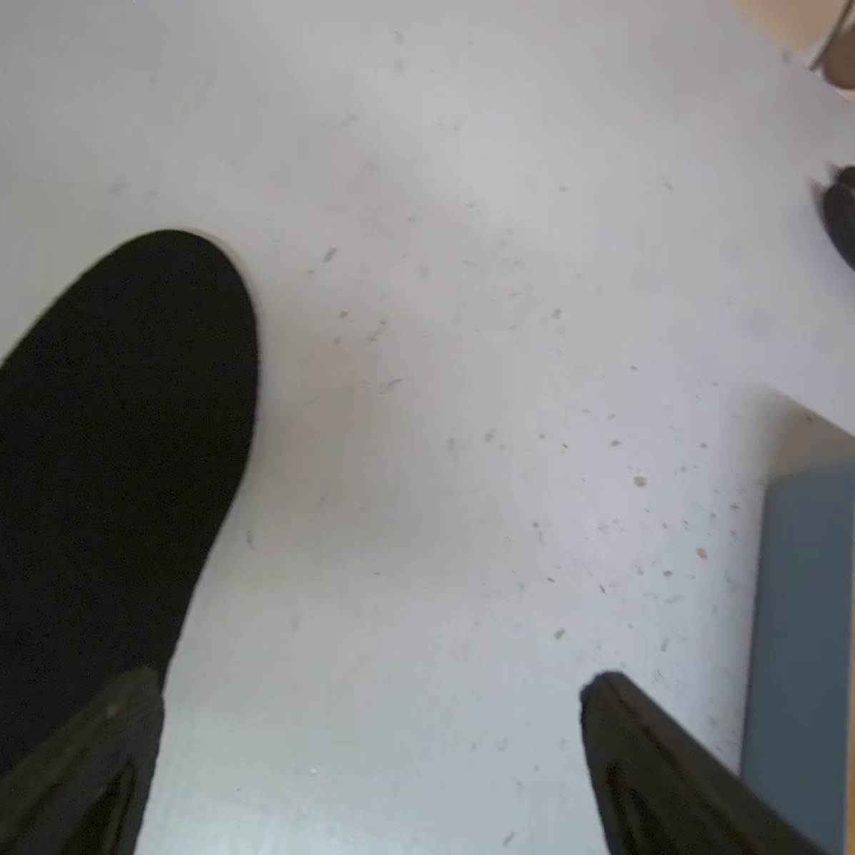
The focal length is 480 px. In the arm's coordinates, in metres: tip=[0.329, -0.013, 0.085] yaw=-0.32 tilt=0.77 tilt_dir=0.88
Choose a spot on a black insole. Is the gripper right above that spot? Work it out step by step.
Black insole: pixel (103, 449)
Spot straight below the gripper: (303, 634)
Error right in the image ~ -0.067 m
Error up in the image ~ 0.056 m
Image right, in the arm's axes = (cos(yaw), sin(yaw)) = (cos(-0.32), sin(-0.32)) = (0.949, -0.315)
Image up, in the arm's axes = (-sin(yaw), cos(yaw)) = (0.315, 0.949)
Move = error right * image right + error up * image up = -0.067 * (0.949, -0.315) + 0.056 * (0.315, 0.949) = (-0.046, 0.074) m
New position = tip + move = (0.329, -0.013) + (-0.046, 0.074) = (0.283, 0.061) m
Length of the move = sqrt((-0.046)**2 + 0.074**2) = 0.087 m
Lined up (within 0.02 m)? 0.087 >= 0.02, so no
